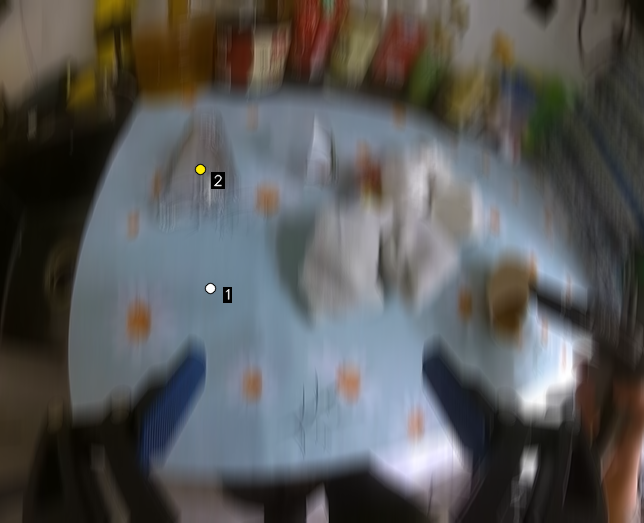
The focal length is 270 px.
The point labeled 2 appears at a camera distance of 7 in.
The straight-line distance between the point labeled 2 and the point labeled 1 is 4 in.
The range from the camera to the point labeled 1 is 8 in.
